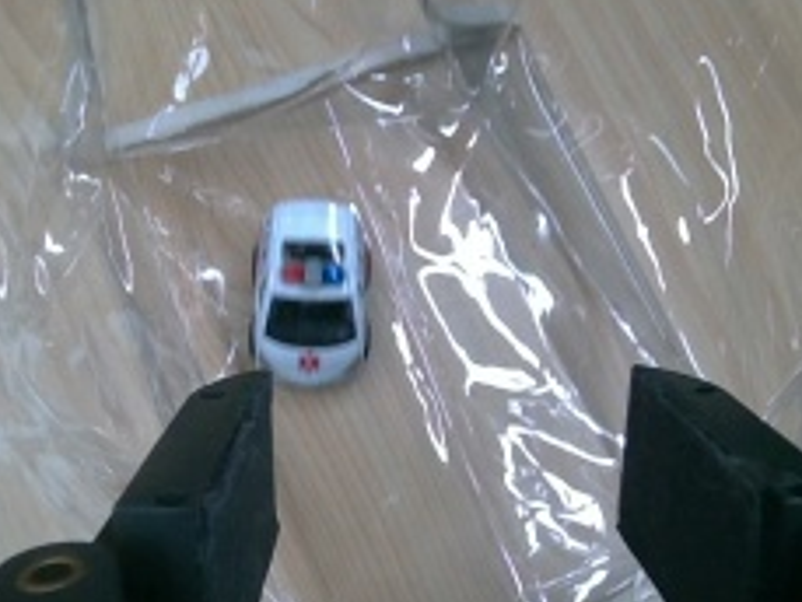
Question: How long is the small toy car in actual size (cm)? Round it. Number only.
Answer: 7

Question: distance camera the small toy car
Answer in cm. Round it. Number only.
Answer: 27

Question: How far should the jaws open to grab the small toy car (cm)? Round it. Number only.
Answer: 4

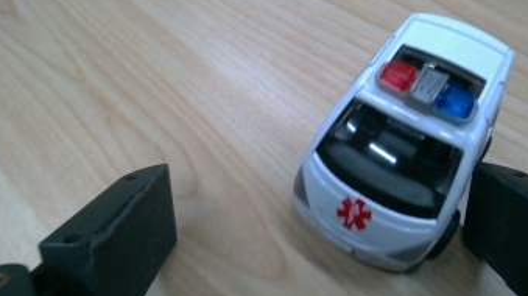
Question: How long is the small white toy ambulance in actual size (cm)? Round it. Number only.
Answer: 7

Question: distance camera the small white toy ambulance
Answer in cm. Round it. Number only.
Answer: 8

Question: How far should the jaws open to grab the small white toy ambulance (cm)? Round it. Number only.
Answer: 3

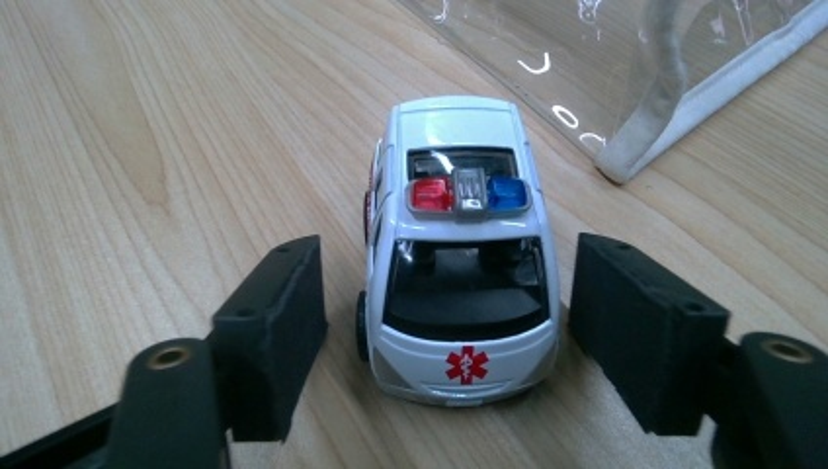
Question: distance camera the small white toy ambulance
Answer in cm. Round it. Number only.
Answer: 9

